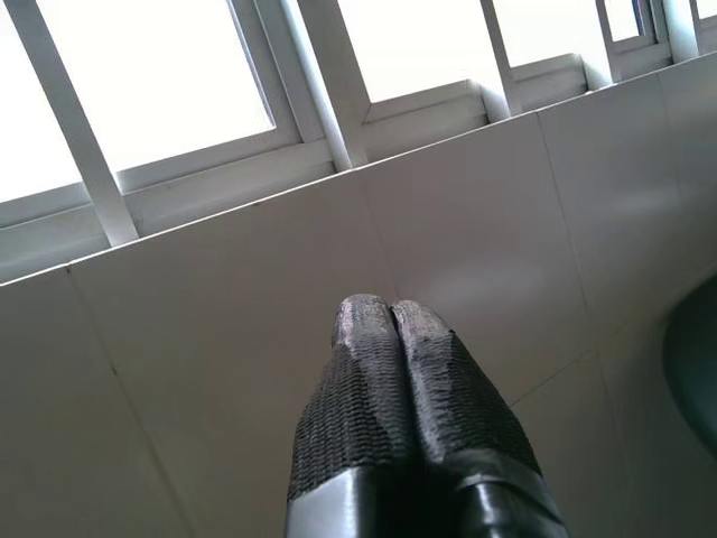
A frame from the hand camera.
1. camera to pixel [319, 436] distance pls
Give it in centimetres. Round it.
approximately 6 centimetres
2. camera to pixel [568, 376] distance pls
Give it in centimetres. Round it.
approximately 41 centimetres
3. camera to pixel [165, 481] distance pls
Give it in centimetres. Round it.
approximately 25 centimetres
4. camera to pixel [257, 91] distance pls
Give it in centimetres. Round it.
approximately 36 centimetres
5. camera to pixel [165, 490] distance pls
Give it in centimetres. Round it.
approximately 25 centimetres
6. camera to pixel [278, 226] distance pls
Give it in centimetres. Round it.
approximately 28 centimetres
